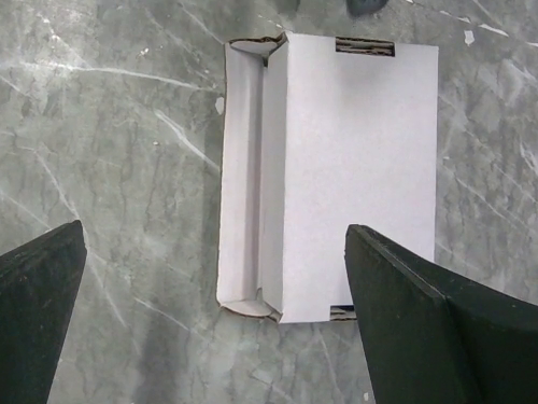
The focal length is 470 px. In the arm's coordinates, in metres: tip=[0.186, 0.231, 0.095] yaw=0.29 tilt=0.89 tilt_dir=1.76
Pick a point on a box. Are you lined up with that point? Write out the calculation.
Box: pixel (329, 106)
Where the gripper would land if lowered straight down: (200, 218)
Error right in the picture ≈ 0.057 m
Error up in the picture ≈ 0.053 m
Picture right, in the arm's axes = (cos(yaw), sin(yaw)) = (cos(0.29), sin(0.29)) = (0.958, 0.286)
Picture up, in the arm's axes = (-sin(yaw), cos(yaw)) = (-0.286, 0.958)
Move = error right * picture right + error up * picture up = 0.057 * (0.958, 0.286) + 0.053 * (-0.286, 0.958) = (0.039, 0.067) m
Goal = tip + move = (0.186, 0.231) + (0.039, 0.067) = (0.225, 0.298) m
Length of the move = sqrt(0.039^2 + 0.067^2) = 0.078 m
Lined up (within 0.02 m)? 0.078 >= 0.02, so no
